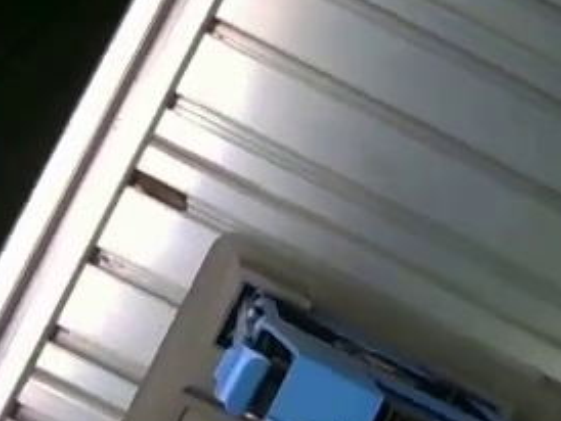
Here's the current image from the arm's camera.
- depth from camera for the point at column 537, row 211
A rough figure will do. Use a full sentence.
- The estimated depth of the point at column 537, row 211 from the camera is 38 cm.
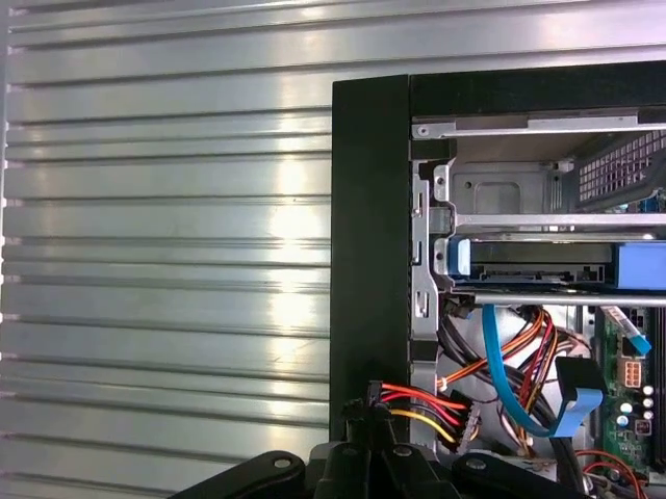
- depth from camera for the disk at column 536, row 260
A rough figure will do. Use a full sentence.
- The estimated depth of the disk at column 536, row 260 from the camera is 20 cm.
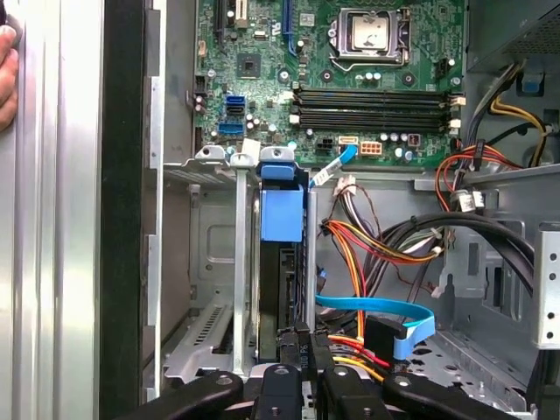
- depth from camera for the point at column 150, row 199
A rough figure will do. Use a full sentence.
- The estimated depth of the point at column 150, row 199 from the camera is 17 cm.
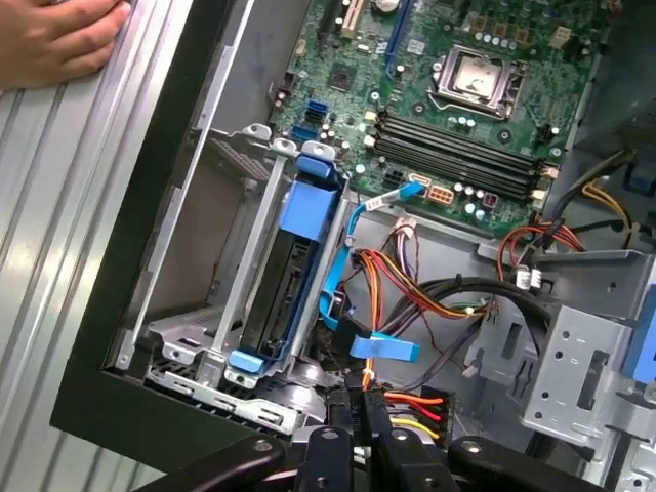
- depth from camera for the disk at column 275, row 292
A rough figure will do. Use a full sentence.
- The estimated depth of the disk at column 275, row 292 from the camera is 22 cm.
